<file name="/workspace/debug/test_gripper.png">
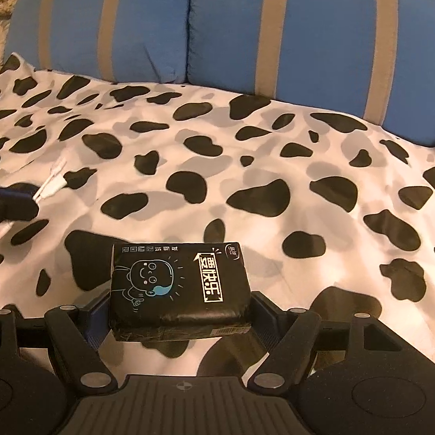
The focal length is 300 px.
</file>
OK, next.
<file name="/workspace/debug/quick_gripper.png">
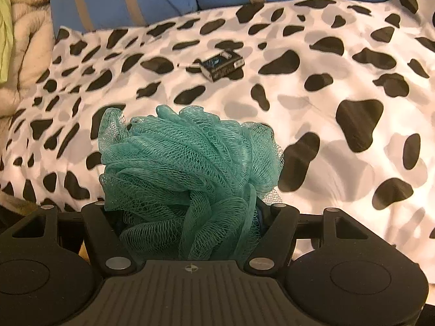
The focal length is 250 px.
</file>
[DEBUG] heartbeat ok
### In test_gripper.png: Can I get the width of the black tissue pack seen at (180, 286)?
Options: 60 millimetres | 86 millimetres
60 millimetres

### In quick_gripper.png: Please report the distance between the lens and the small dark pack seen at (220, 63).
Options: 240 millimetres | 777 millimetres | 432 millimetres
432 millimetres

